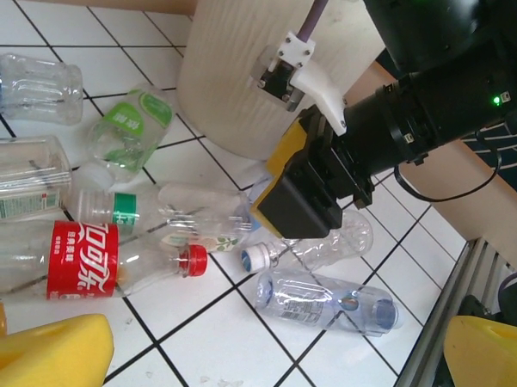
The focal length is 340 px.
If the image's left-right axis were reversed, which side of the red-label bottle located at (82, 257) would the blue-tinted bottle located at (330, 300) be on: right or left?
left
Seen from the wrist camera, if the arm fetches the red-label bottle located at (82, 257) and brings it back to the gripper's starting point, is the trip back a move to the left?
no
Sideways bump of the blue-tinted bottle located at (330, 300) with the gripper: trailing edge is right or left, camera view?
left
